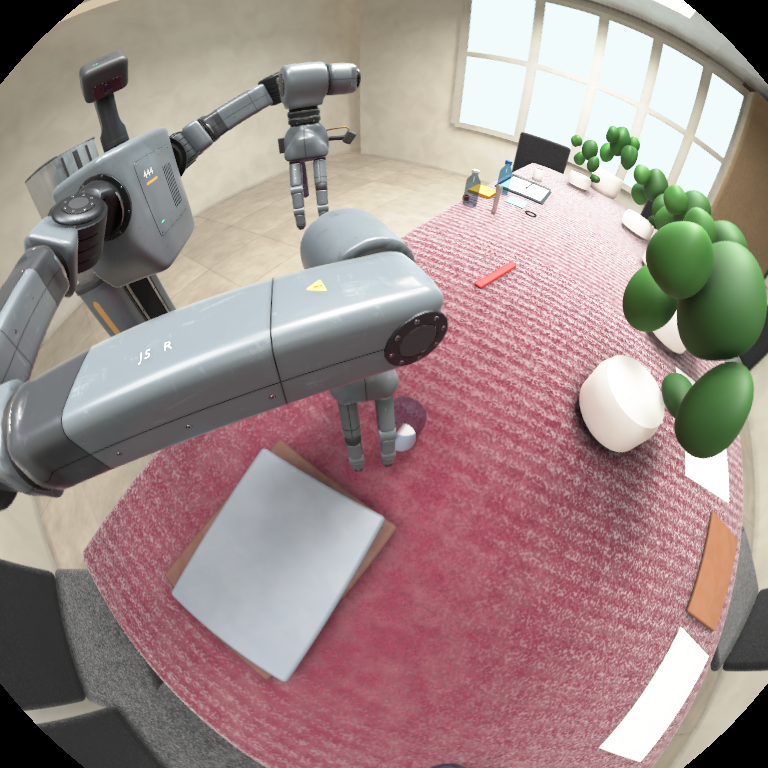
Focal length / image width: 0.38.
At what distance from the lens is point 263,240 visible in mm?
2306

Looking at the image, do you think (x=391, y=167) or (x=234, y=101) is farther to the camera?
(x=391, y=167)

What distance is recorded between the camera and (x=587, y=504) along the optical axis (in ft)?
1.49

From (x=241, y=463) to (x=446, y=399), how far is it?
423mm

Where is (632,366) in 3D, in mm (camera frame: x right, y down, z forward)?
(548, -39, 484)

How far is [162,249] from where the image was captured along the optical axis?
0.44 metres

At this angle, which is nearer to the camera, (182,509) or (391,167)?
(182,509)

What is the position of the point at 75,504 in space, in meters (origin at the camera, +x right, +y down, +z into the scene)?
(-1.909, 0.745, 0.970)

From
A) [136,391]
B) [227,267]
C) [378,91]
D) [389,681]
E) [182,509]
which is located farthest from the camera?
[378,91]

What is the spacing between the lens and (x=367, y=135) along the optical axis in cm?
369.1

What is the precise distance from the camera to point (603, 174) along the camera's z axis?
160.2 centimetres

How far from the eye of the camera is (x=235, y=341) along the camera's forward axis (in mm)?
128

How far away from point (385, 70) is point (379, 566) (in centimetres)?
541.2

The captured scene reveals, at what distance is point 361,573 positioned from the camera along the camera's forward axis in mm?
382

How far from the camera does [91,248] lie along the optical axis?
250 mm

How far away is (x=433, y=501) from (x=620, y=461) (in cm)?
45.5

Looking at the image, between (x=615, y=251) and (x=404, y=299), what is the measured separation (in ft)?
5.27

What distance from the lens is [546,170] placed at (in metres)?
1.88

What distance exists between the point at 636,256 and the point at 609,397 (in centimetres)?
135.8

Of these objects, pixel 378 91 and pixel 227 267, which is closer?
pixel 227 267

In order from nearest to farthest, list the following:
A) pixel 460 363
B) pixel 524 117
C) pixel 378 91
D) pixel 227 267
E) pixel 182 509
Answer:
pixel 182 509 < pixel 460 363 < pixel 227 267 < pixel 524 117 < pixel 378 91

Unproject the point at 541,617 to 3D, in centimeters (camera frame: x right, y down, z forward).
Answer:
(27.6, 40.9, 34.5)

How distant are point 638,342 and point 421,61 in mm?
4599
